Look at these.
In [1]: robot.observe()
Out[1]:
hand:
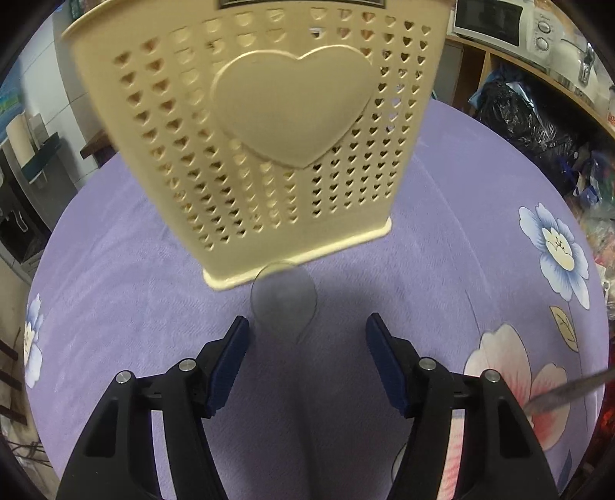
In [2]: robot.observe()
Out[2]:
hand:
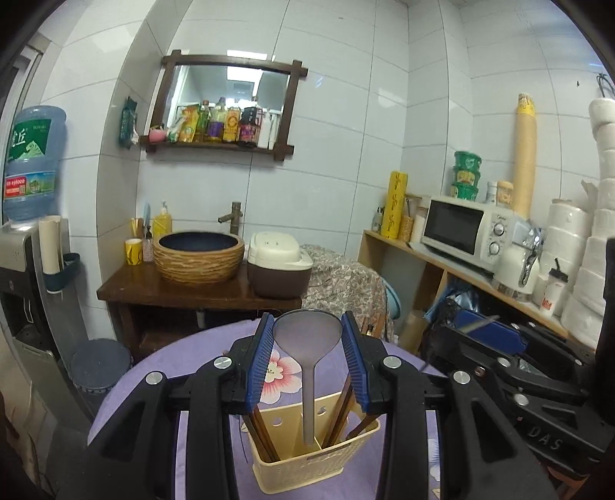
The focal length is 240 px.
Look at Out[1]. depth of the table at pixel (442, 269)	14.1cm.
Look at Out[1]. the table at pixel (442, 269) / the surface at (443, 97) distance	113.2cm.
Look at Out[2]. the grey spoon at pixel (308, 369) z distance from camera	11.7cm.
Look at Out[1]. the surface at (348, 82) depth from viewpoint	6.4cm.
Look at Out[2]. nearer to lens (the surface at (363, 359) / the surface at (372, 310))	The surface at (363, 359).
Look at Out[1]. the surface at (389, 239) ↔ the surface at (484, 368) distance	10.9cm.
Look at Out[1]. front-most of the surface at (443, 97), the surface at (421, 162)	The surface at (421, 162).
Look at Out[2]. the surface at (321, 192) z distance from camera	124.2cm.
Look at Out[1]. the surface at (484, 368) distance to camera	10.1cm.
